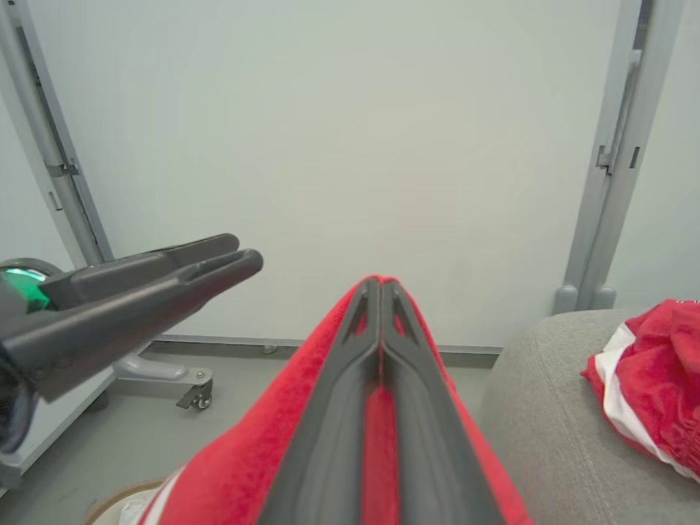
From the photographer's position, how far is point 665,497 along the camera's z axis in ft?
0.723

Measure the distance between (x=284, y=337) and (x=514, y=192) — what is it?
22.53 inches

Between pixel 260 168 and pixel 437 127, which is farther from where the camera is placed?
pixel 260 168

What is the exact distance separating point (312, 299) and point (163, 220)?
341mm

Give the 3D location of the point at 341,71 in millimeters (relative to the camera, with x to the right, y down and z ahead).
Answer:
(-13, -301, 562)

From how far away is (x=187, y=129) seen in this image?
0.644 meters

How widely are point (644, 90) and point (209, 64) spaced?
2.253 feet

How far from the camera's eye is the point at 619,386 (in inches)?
10.39

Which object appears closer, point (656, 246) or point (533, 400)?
point (533, 400)

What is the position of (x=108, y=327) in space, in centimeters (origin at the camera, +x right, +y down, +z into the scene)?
(-7.8, 2.1, 11.8)

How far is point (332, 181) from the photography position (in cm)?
64.7

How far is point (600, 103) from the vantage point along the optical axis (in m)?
0.527

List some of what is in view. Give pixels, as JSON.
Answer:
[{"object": "hanging jersey", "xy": [245, 467]}]

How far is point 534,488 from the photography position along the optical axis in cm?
29.5

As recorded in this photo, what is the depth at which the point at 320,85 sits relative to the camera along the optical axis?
1.889 ft

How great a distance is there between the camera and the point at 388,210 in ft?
2.151

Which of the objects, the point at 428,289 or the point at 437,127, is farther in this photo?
the point at 428,289

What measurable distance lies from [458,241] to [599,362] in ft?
1.281
